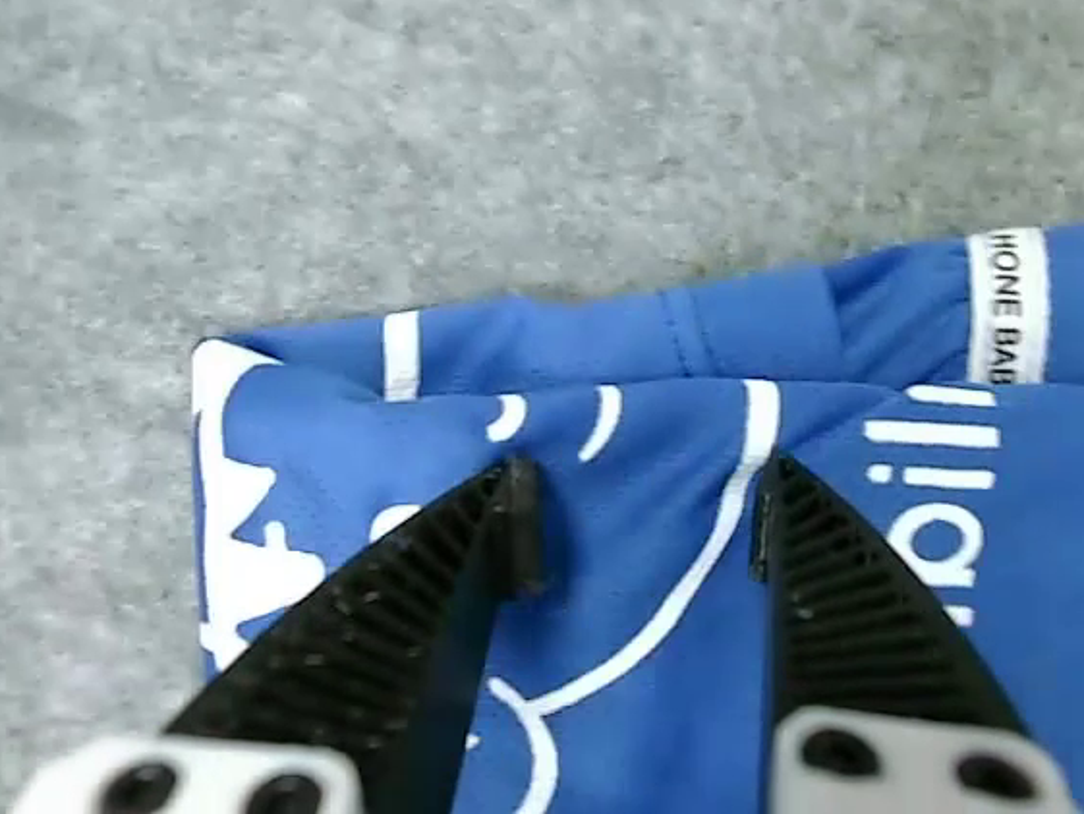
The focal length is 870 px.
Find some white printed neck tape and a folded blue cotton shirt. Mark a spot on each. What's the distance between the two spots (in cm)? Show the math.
White printed neck tape: pixel (1007, 300), depth: about 13.3 cm
Folded blue cotton shirt: pixel (901, 523), depth: about 12.8 cm
Gap in the image plane: about 3.7 cm
Depth gap = 13.3 - 12.8 = 0.5 cm
Total distance = sqrt(gap in the image plane^2 + depth gap^2) = sqrt(3.7^2 + 0.5^2) = 3.7 cm
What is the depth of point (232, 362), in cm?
13.0
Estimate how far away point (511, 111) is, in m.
0.142
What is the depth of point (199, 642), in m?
0.136
